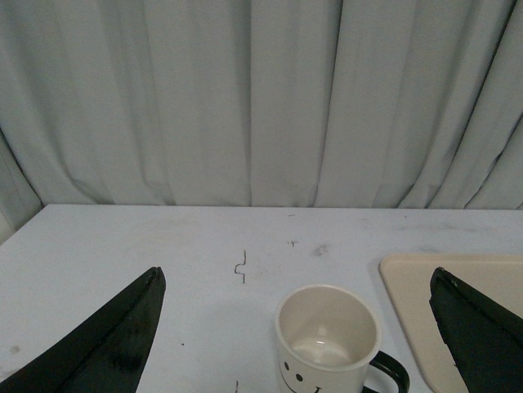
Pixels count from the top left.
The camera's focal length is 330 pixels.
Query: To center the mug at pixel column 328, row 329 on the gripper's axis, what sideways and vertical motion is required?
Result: 65mm right, then 233mm down
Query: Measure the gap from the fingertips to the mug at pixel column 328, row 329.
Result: 292mm
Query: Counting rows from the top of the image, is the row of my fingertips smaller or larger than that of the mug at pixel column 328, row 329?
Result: smaller
